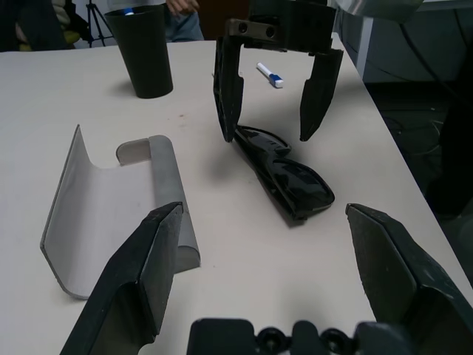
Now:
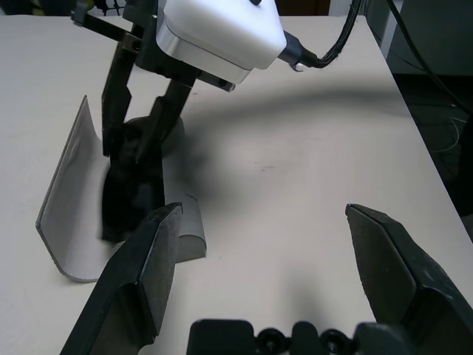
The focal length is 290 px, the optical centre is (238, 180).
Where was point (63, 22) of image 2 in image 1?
[51, 55]
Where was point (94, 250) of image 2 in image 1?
[95, 268]
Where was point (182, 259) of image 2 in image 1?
[177, 270]
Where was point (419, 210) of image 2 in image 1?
[394, 207]
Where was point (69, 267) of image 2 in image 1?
[71, 285]
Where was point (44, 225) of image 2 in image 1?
[47, 246]
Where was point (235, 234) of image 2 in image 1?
[226, 243]
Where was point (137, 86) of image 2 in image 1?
[126, 113]
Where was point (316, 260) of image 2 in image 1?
[303, 261]
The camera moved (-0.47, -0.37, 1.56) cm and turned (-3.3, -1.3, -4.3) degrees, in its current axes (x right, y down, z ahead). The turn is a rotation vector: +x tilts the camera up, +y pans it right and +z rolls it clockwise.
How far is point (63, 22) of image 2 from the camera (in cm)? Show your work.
Same point in image 1: (51, 55)
Lens distortion: small
Without the rotation = (51, 55) rotated by (3.3, 1.3, 4.3) degrees = (66, 23)
Disparity in x = 66 − 63 = 3 px, too small to triangulate
Depth by eye ≈ 70.4 cm
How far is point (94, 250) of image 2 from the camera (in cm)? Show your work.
Same point in image 1: (95, 268)
Lens distortion: small
Without the rotation = (95, 268) rotated by (3.3, 1.3, 4.3) degrees = (100, 239)
Disparity in y = 239 − 250 = -11 px
Pixels from centre = 239 − 180 = 59 px
Depth = (focal length × move down − pixels from centre × move ahead) / disparity = (290 × (-0.37) − 59 × 1.56) / (-11) = (-107.3 − 92.04) / (-11) = -199.34 / (-11) = 18.1 cm
